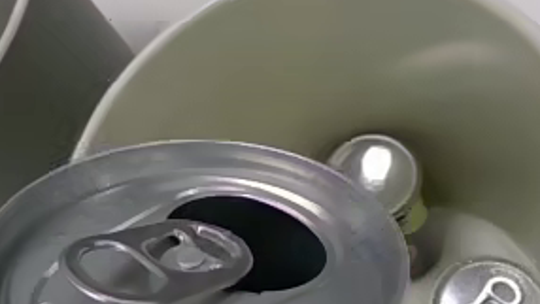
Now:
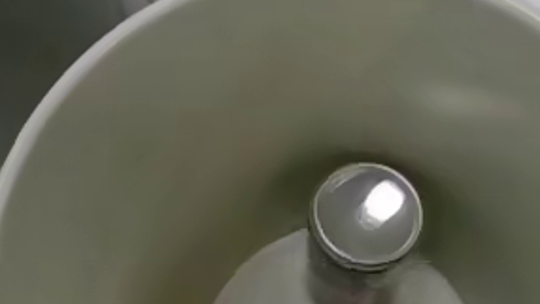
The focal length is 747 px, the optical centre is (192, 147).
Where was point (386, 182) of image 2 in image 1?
[374, 146]
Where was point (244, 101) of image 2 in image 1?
[239, 117]
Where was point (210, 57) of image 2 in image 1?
[195, 89]
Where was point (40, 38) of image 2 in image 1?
[82, 124]
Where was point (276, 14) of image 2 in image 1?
[230, 40]
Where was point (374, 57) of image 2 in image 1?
[320, 48]
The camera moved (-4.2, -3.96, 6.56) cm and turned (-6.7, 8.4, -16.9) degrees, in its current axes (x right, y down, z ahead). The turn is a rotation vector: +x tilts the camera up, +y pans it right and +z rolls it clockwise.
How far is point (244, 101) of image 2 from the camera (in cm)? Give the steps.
Same point in image 1: (239, 117)
Lens distortion: small
Without the rotation = (239, 117) rotated by (6.7, -8.4, 16.9) degrees = (150, 29)
Parallax in x = 150 - 244 = -94 px
Pixels from centre = 150 - 192 = -42 px
Depth = (focal length * move right - pixels from centre * move ahead) / parallax = (747 * (-4.2) - (-42) * 6.56) / (-94) = (-3137.4 - (-275.52)) / (-94) = -2861.88 / (-94) = 30.4 cm
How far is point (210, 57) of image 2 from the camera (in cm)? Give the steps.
Same point in image 1: (195, 89)
Lens distortion: small
Without the rotation = (195, 89) rotated by (6.7, -8.4, 16.9) degrees = (116, -13)
Parallax in x = 116 - 210 = -94 px
Pixels from centre = 116 - 192 = -76 px
Depth = (focal length * move right - pixels from centre * move ahead) / parallax = (747 * (-4.2) - (-76) * 6.56) / (-94) = (-3137.4 - (-498.56)) / (-94) = -2638.84 / (-94) = 28.1 cm
